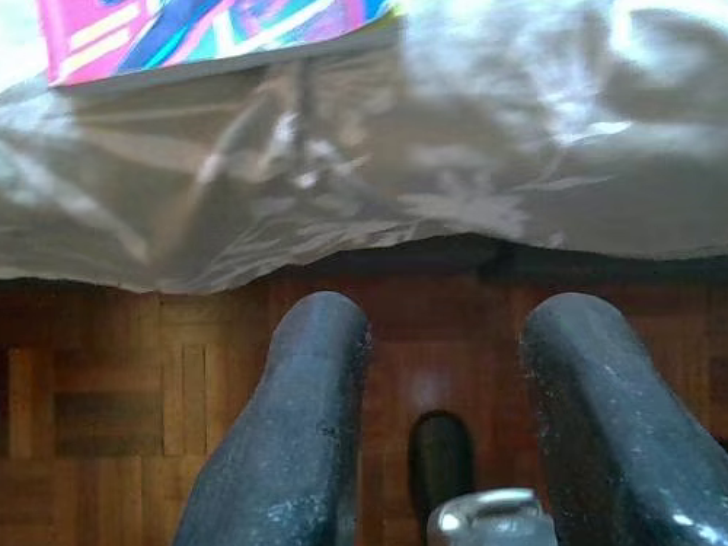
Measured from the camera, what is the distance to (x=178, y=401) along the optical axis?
70.0 centimetres

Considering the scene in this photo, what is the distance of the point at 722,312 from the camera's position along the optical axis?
2.161 ft

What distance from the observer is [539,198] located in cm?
29.3

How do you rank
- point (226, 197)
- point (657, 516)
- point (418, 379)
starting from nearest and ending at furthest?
point (657, 516), point (226, 197), point (418, 379)

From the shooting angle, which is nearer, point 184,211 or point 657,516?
point 657,516

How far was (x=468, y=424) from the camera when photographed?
67.0cm

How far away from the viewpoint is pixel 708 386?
2.164 ft

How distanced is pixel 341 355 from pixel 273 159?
0.199 metres

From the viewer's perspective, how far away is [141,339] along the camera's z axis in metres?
0.705

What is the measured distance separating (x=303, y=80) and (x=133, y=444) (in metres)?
0.587

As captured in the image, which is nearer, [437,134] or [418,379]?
[437,134]

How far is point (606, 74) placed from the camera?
0.233 metres

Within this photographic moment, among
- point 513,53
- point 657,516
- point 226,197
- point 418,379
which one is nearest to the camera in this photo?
point 657,516

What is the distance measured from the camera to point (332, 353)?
8.0 centimetres

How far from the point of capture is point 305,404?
0.067m

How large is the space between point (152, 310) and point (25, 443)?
21.9 cm

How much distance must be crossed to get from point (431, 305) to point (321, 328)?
59.1 cm

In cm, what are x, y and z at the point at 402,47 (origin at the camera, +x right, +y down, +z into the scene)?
(1.6, -9.2, 24.1)

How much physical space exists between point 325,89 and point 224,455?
21.4cm

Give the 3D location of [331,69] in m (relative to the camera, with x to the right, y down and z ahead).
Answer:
(-0.013, -0.086, 0.251)

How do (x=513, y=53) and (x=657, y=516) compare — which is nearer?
(x=657, y=516)

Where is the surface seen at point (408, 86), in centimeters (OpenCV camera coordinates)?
(1.8, -7.4, 23.6)

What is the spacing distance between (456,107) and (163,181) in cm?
14.3
